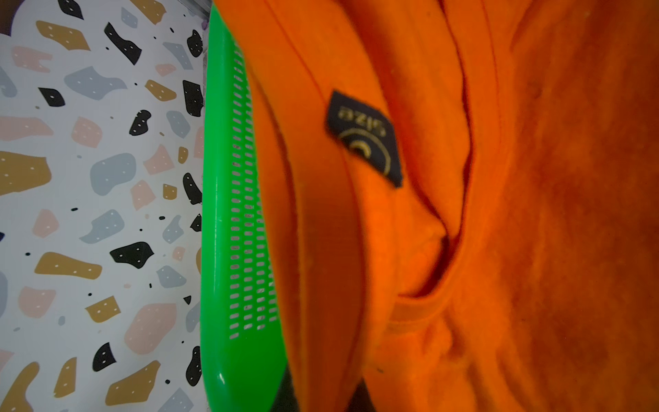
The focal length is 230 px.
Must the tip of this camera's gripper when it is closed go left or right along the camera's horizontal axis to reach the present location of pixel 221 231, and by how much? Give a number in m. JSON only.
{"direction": "left", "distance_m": 0.083}

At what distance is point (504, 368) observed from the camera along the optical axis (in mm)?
111

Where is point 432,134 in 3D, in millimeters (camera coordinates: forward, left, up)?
(88, -40, 28)

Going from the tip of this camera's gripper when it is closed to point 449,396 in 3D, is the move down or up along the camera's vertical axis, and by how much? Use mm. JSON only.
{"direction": "down", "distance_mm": 34}

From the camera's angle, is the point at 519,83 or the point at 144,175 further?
the point at 144,175

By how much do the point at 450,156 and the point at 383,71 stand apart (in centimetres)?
4.1

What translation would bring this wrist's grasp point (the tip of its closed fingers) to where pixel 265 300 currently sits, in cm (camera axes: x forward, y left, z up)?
(10.5, 5.3, -2.1)

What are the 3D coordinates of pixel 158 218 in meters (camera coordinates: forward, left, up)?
(0.321, 0.233, -0.008)

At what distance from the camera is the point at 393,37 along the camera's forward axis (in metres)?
0.078

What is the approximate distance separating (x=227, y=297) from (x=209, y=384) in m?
0.056

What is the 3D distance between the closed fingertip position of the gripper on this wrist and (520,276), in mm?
94

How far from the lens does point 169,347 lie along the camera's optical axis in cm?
30.8

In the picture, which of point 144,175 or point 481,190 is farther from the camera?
point 144,175

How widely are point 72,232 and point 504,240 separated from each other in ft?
1.273

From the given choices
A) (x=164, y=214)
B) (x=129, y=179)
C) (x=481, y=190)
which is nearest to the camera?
(x=481, y=190)

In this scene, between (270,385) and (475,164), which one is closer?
(475,164)

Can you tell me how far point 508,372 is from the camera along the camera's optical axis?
4.36 inches

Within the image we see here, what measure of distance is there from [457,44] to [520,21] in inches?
1.70

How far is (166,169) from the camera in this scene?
0.339 meters

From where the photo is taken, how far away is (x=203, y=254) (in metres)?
0.181

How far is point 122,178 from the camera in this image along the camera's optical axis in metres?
0.293

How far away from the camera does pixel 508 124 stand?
0.113m

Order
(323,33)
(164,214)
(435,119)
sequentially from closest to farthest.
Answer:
(323,33), (435,119), (164,214)

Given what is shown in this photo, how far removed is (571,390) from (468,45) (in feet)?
0.476

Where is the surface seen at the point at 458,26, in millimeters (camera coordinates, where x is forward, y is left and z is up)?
(99, -57, 74)

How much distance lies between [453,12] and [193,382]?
17.64 inches

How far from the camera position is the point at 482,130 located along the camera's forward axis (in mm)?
105
